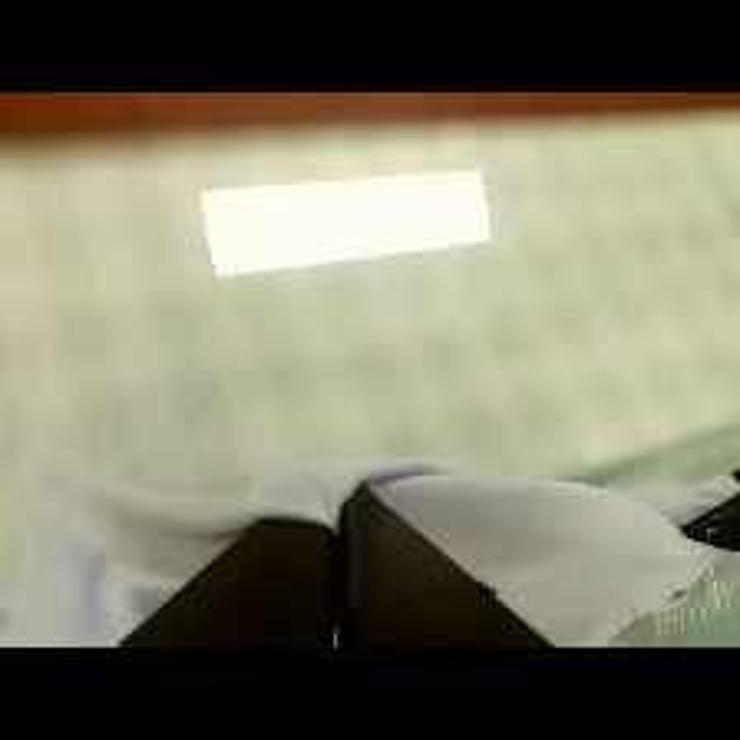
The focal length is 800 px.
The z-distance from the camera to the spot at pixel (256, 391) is 64.4 cm.
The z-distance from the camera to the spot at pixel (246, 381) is 64.4 cm.
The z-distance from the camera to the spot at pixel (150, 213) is 66.6 cm.
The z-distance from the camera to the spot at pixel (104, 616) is 54.2 cm.
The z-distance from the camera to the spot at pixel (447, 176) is 79.5 cm.
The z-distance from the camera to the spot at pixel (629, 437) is 74.9 cm.
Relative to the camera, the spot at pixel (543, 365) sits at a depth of 75.1 cm.
